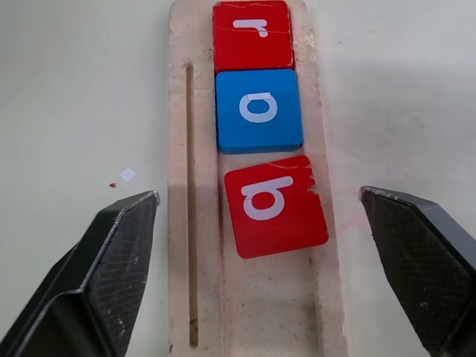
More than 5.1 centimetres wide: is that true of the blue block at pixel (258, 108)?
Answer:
No
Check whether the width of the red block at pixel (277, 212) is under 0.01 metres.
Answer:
No
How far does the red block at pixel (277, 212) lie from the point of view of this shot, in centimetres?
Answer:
The red block at pixel (277, 212) sits about 9.7 centimetres away.
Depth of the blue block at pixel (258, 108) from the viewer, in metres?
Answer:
Maybe 0.106 metres.
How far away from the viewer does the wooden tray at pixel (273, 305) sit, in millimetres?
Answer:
Close to 96 millimetres.
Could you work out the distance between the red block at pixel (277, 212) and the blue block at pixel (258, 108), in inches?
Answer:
That's roughly 1.5 inches.
